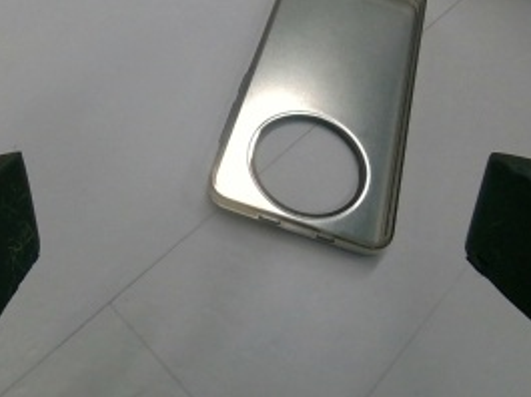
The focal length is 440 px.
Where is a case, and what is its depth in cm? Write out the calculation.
Position in the image: (321, 115)
Opposite edges: (246, 73), (408, 126)
Size in the image = sqrt((408 - 246)**2 + (126 - 73)**2) = 170 px
Real size ~ 8.4 cm
Distance = focal length * real size / size in the image = 440 * 8.4 / 170 = 21.7 cm
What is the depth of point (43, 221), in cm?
17.6
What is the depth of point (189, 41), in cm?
22.1
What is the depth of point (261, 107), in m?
0.209
